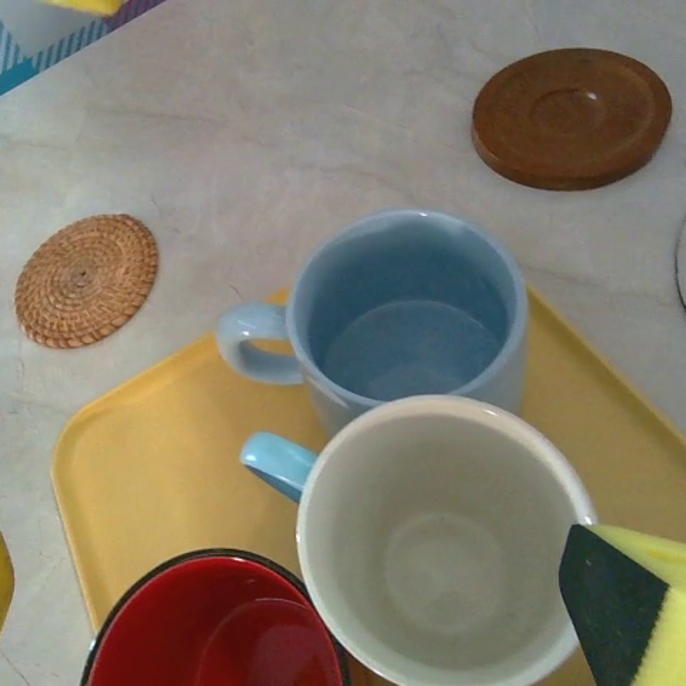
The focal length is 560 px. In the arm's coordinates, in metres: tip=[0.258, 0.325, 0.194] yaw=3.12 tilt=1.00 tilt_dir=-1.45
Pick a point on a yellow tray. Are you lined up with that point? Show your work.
Yellow tray: at (152, 485)
Where the gripper would land if lowered straight down: (344, 603)
Gap right in the picture ≈ -0.111 m
Gap up in the picture ≈ 0.070 m
Picture right, in the arm's axes = (cos(yaw), sin(yaw)) = (cos(3.12), sin(3.12)) = (-1.000, 0.022)
Picture up, in the arm's axes = (-sin(yaw), cos(yaw)) = (-0.022, -1.000)
Move = gap right × picture right + gap up × picture up = -0.111 × (-1.000, 0.022) + 0.070 × (-0.022, -1.000) = (0.109, -0.072) m
Target = tip + move = (0.258, 0.325) + (0.109, -0.072) = (0.367, 0.253) m
Distance to move = √(0.109² + (-0.072)²) = 0.131 m
Lined up (within 0.02 m)? 0.131 ≥ 0.02, so no
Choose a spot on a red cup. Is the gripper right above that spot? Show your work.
Red cup: at (216, 618)
Where the gripper would land if lowered straight down: (344, 603)
Gap right in the picture ≈ -0.066 m
Gap up in the picture ≈ 0.004 m
Picture right, in the arm's axes = (cos(yaw), sin(yaw)) = (cos(3.12), sin(3.12)) = (-1.000, 0.022)
Picture up, in the arm's axes = (-sin(yaw), cos(yaw)) = (-0.022, -1.000)
Move = gap right × picture right + gap up × picture up = -0.066 × (-1.000, 0.022) + 0.004 × (-0.022, -1.000) = (0.066, -0.005) m
Target = tip + move = (0.258, 0.325) + (0.066, -0.005) = (0.324, 0.320) m
Distance to move = √(0.066² + (-0.005)²) = 0.066 m
Lined up (within 0.02 m)? 0.066 ≥ 0.02, so no
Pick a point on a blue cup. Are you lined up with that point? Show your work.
Blue cup: at (409, 306)
Where the gripper would land if lowered straight down: (344, 603)
Gap right in the picture ≈ 0.034 m
Gap up in the picture ≈ 0.152 m
Picture right, in the arm's axes = (cos(yaw), sin(yaw)) = (cos(3.12), sin(3.12)) = (-1.000, 0.022)
Picture up, in the arm's axes = (-sin(yaw), cos(yaw)) = (-0.022, -1.000)
Move = gap right × picture right + gap up × picture up = 0.034 × (-1.000, 0.022) + 0.152 × (-0.022, -1.000) = (-0.037, -0.151) m
Target = tip + move = (0.258, 0.325) + (-0.037, -0.151) = (0.221, 0.174) m
Distance to move = √((-0.037)² + (-0.151)²) = 0.155 m
Lined up (within 0.02 m)? 0.155 ≥ 0.02, so no
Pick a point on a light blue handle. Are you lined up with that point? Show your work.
Light blue handle: at (282, 463)
Where the gripper would land if lowered straight down: (344, 603)
Gap right in the picture ≈ -0.020 m
Gap up in the picture ≈ 0.046 m
Picture right, in the arm's axes = (cos(yaw), sin(yaw)) = (cos(3.12), sin(3.12)) = (-1.000, 0.022)
Picture up, in the arm's axes = (-sin(yaw), cos(yaw)) = (-0.022, -1.000)
Move = gap right × picture right + gap up × picture up = -0.020 × (-1.000, 0.022) + 0.046 × (-0.022, -1.000) = (0.019, -0.046) m
Target = tip + move = (0.258, 0.325) + (0.019, -0.046) = (0.277, 0.279) m
Distance to move = √(0.019² + (-0.046)²) = 0.050 m
Lined up (within 0.02 m)? 0.050 ≥ 0.02, so no
